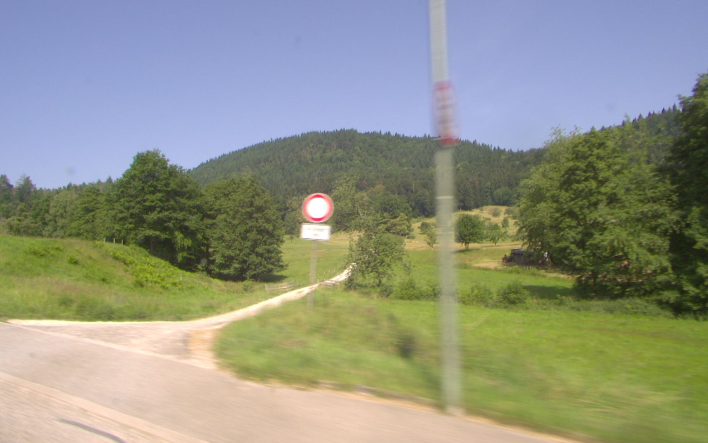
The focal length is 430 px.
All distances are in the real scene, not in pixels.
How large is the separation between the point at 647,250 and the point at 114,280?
38632mm

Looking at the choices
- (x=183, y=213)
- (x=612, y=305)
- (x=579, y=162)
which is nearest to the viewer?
(x=612, y=305)

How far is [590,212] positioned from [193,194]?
213 feet

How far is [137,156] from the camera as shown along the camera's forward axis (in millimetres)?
66227

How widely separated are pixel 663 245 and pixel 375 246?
25.6 metres

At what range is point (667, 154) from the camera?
124ft

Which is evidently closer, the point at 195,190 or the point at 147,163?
the point at 147,163

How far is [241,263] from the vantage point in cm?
7560

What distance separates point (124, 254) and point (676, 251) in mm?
49274

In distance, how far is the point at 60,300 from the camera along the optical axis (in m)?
10.3

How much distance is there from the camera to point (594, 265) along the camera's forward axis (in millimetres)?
35087

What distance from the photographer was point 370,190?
2015 inches

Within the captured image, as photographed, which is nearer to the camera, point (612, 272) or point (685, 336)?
point (685, 336)

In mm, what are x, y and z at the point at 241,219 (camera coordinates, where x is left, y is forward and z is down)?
(20111, 75847, -300)

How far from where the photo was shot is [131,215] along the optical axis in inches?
2453

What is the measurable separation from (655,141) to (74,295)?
131 ft

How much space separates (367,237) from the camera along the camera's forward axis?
49872 millimetres

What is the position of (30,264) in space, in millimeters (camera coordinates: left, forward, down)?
(18564, 23875, 2384)

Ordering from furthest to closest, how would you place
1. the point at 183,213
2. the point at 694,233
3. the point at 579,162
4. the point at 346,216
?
the point at 183,213, the point at 346,216, the point at 579,162, the point at 694,233

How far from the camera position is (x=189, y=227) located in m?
71.1

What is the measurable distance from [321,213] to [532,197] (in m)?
63.2

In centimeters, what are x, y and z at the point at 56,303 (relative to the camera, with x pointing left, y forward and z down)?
(716, 1002, 190)

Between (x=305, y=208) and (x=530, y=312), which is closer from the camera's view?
(x=305, y=208)
